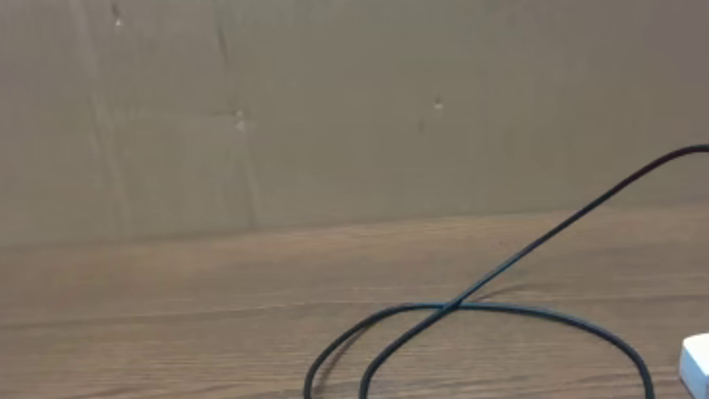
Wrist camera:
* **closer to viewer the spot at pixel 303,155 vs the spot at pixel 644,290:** the spot at pixel 644,290
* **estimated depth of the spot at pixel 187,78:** 24 in
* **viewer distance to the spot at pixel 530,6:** 22 in
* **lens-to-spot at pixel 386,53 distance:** 23 in
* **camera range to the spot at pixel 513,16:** 22 in
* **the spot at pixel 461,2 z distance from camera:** 22 in
